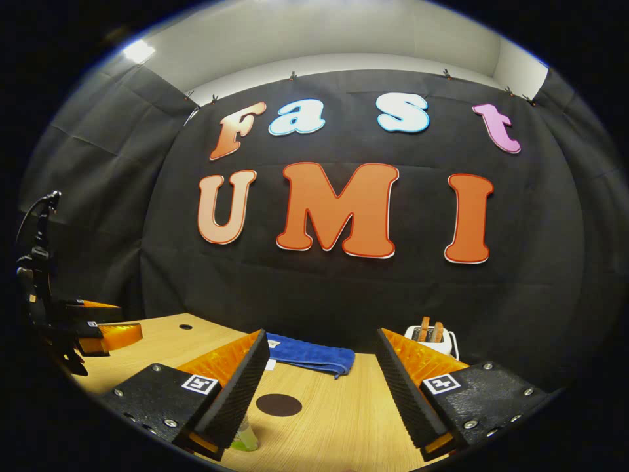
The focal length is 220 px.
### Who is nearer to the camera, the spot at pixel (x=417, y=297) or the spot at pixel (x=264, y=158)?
The spot at pixel (x=417, y=297).

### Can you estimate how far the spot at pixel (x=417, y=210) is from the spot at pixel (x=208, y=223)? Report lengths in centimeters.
~73.3 cm.

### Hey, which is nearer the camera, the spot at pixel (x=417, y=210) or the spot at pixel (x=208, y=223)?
The spot at pixel (x=417, y=210).

